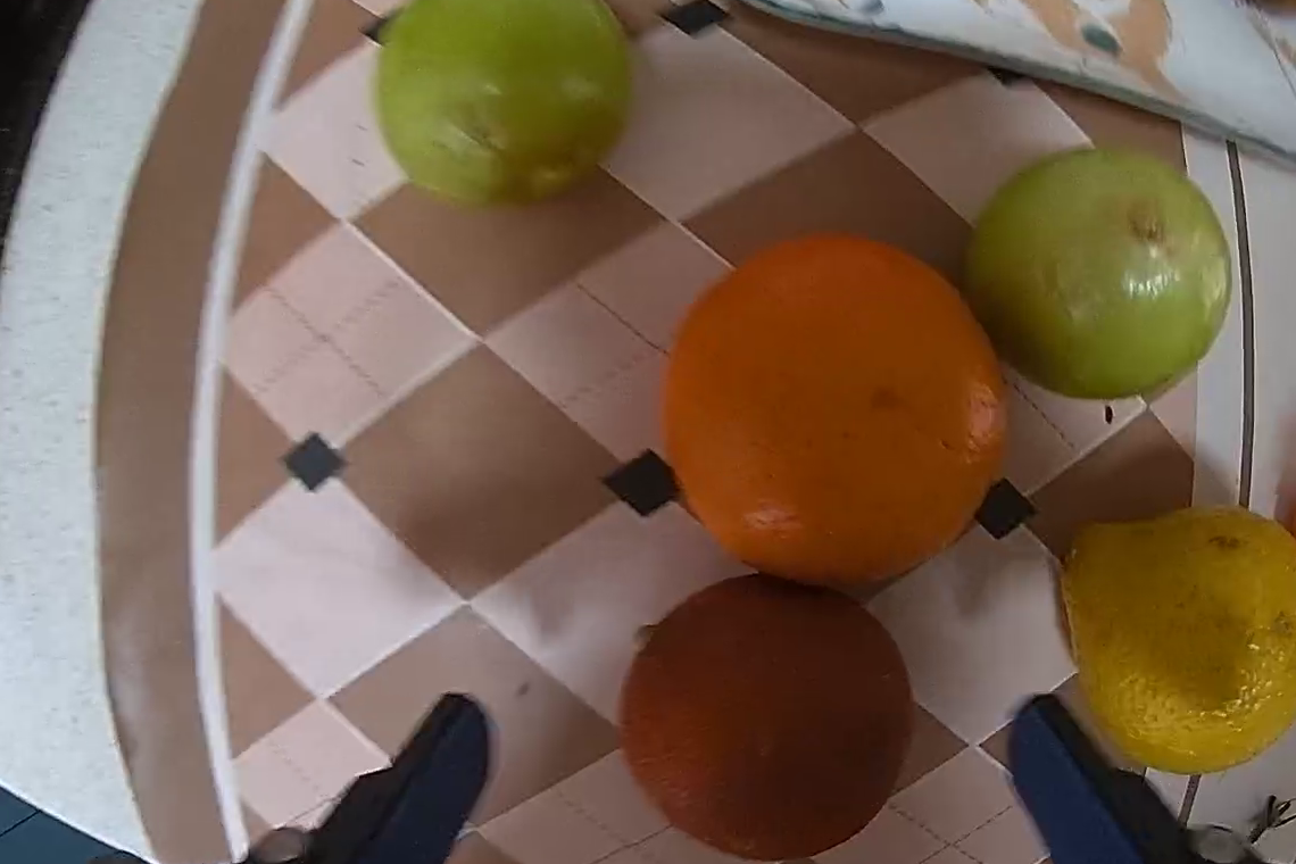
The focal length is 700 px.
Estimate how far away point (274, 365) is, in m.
0.144
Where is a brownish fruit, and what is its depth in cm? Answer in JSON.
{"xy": [770, 697], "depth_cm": 11.1}
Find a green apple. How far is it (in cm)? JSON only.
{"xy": [1097, 282], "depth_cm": 10.6}
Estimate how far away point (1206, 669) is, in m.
0.111
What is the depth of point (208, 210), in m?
0.139
